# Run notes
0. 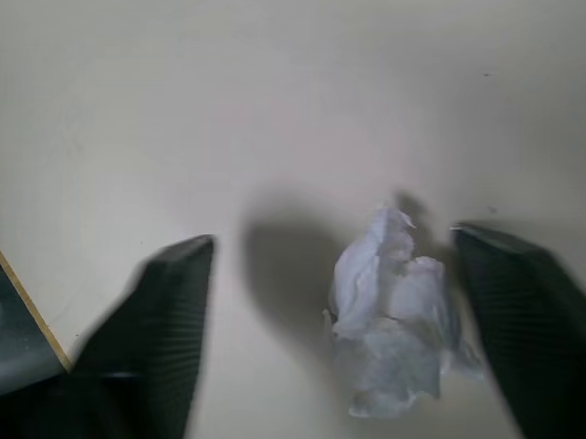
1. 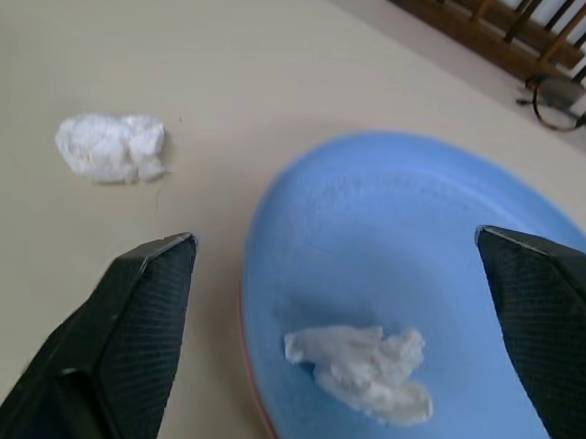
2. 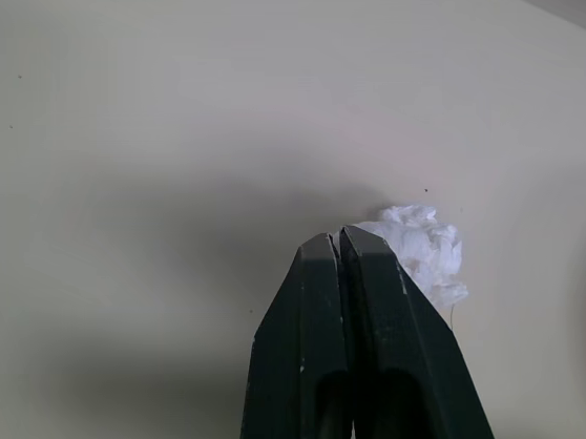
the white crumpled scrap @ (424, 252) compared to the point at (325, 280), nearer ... the point at (325, 280)
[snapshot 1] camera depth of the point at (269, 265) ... 0.155 m
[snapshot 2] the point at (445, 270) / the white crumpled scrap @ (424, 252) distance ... 0.008 m
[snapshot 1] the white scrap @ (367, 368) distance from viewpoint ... 0.137 m
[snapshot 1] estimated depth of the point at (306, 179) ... 0.178 m
